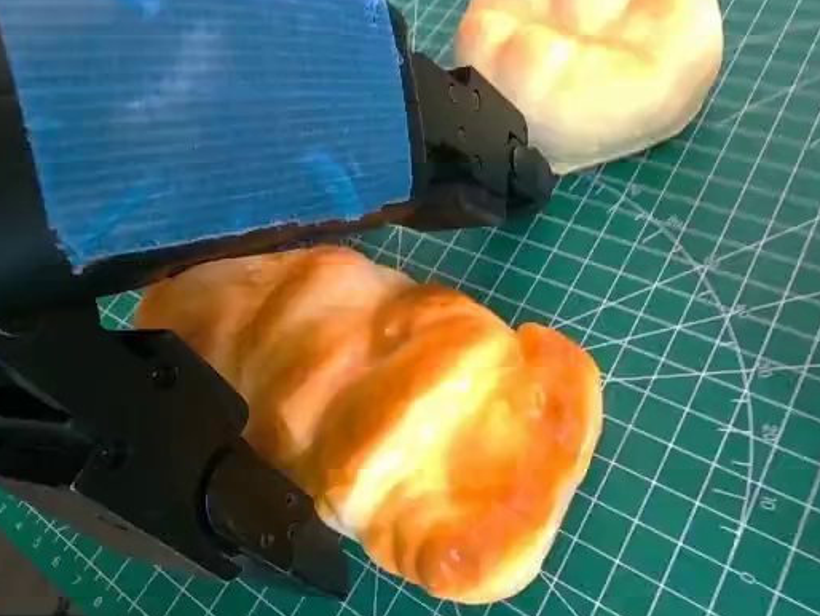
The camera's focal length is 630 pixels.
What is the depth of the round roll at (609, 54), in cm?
16.8
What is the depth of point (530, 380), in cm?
12.9
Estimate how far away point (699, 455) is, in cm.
13.9
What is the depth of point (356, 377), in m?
0.13
